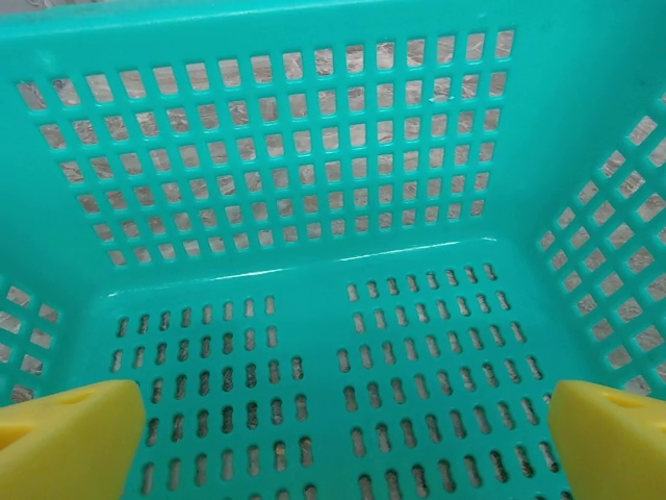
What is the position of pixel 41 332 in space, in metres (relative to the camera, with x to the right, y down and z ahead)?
(-0.123, 0.034, 0.167)

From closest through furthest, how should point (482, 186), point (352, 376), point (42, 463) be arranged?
point (42, 463) → point (352, 376) → point (482, 186)

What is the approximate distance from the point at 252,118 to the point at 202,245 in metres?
0.06

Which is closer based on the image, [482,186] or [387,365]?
[387,365]

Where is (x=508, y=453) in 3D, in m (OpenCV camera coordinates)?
(0.058, 0.069, 0.137)

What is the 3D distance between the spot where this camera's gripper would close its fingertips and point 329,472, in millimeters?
56

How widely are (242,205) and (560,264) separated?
0.444 feet

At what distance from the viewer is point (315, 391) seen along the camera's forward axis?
0.15 m

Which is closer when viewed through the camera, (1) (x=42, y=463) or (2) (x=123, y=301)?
(1) (x=42, y=463)

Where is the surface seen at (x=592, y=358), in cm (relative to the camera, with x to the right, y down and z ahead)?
(9.7, 4.1, 15.3)

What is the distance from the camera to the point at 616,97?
0.14m

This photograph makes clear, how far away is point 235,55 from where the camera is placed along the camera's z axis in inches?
5.05

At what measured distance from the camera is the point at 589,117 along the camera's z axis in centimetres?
14.9

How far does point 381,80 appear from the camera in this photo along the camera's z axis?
14.2cm

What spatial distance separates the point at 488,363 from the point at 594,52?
0.12 metres

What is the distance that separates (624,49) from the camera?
13.2cm

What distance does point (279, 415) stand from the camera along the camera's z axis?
0.490 feet

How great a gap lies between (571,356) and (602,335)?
0.01m

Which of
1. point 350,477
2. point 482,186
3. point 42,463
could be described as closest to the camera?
point 42,463

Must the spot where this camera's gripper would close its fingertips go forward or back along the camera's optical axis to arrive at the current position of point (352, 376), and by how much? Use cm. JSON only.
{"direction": "forward", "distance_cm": 6.2}

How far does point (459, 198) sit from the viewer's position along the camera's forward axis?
182 millimetres

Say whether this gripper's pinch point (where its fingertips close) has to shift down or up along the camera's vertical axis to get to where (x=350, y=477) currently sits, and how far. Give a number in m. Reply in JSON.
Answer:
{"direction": "down", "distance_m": 0.040}

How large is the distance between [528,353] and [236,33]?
154mm

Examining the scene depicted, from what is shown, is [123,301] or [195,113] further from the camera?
[123,301]

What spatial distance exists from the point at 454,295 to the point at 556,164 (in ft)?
0.23

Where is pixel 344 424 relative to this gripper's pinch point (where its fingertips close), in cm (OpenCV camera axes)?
(0.1, 2.6, 5.1)

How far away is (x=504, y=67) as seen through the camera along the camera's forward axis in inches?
5.68
